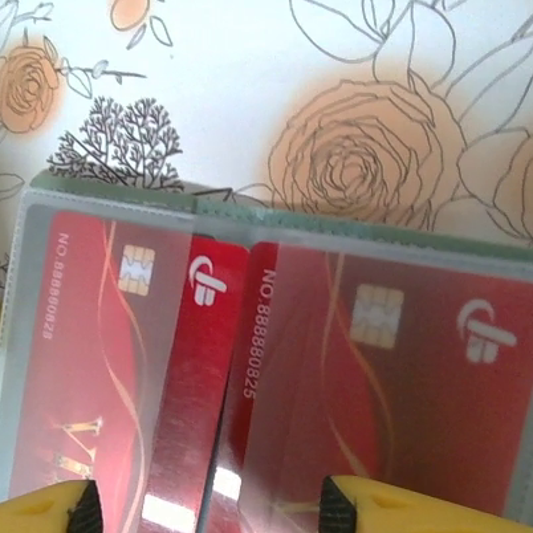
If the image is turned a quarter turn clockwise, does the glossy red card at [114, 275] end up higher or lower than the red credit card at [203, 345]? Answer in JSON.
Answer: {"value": "higher"}
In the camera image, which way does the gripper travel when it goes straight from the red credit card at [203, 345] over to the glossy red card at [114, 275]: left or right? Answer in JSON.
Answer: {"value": "left"}
